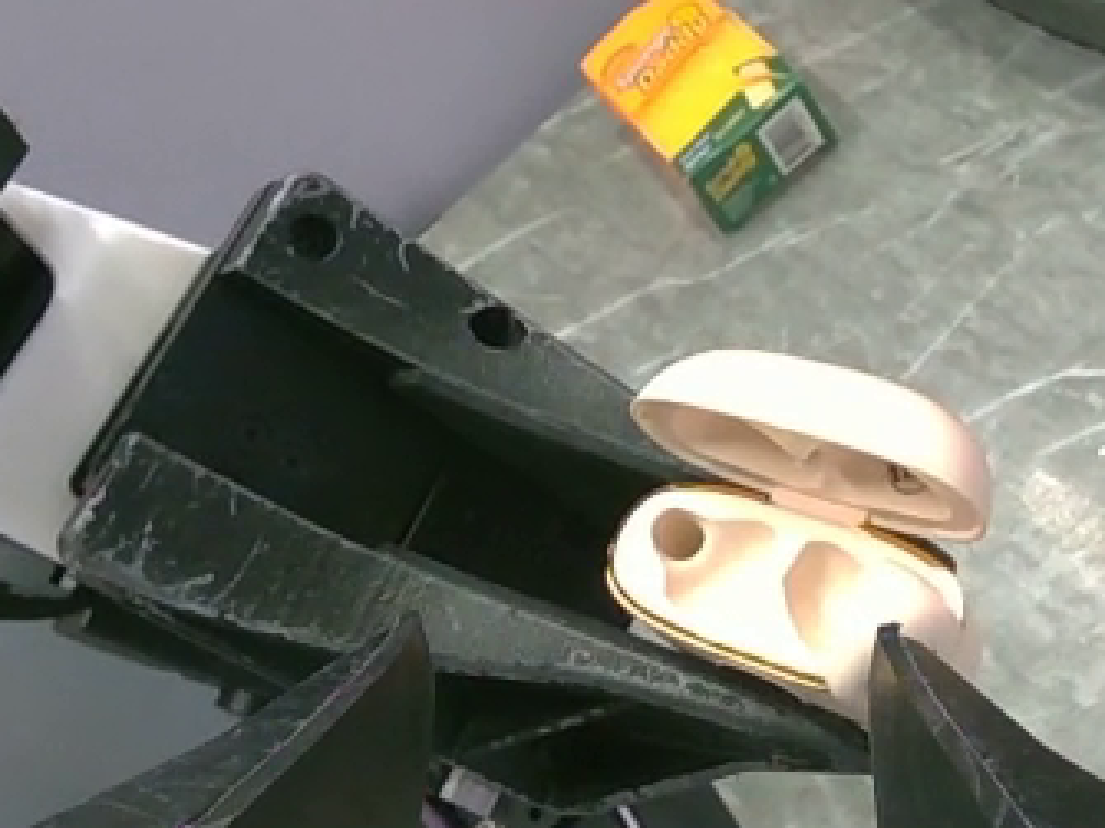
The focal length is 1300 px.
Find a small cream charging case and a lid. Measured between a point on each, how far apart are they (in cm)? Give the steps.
Small cream charging case: pixel (780, 572), depth ≈ 17.9 cm
Lid: pixel (780, 423), depth ≈ 17.0 cm
Gap in the image plane ≈ 2.0 cm
Depth gap = 17.9 - 17.0 = 0.9 cm
Straight-line distance = √(gap in the image plane² + depth gap²) = √(2.0² + 0.9²) = 2.2 cm
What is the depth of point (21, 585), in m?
0.279
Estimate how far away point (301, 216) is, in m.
0.208
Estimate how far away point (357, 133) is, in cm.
72.2
